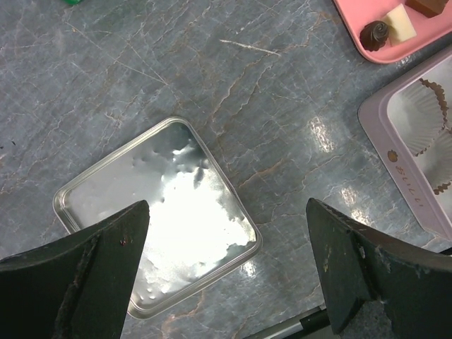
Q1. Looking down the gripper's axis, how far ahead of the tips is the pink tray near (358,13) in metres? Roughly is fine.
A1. 0.24 metres.

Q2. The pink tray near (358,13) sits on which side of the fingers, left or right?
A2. Right.

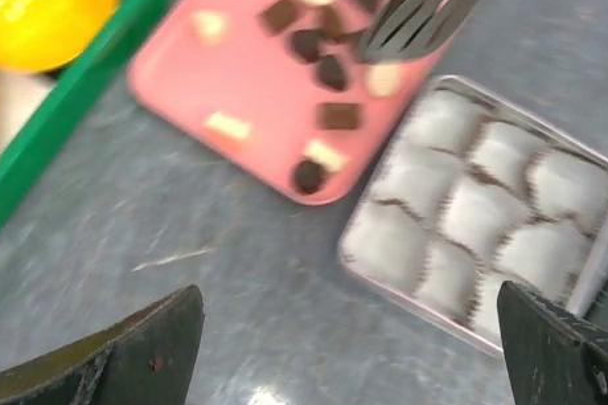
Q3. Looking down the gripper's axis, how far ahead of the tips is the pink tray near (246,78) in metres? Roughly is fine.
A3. 0.32 metres.

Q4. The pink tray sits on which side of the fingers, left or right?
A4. Left.

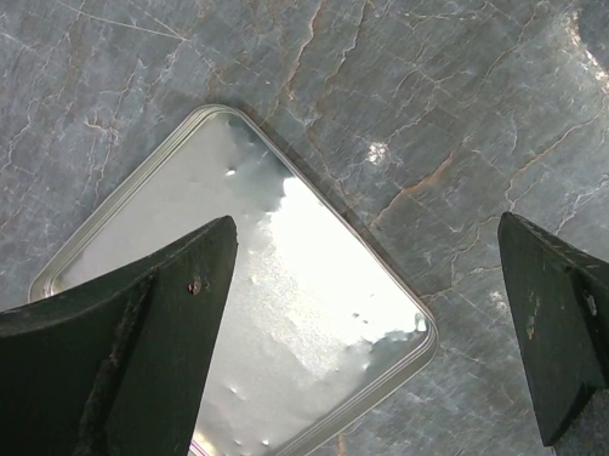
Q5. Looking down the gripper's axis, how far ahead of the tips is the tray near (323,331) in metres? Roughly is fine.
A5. 0.02 metres.

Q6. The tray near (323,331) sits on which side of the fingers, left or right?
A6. Left.

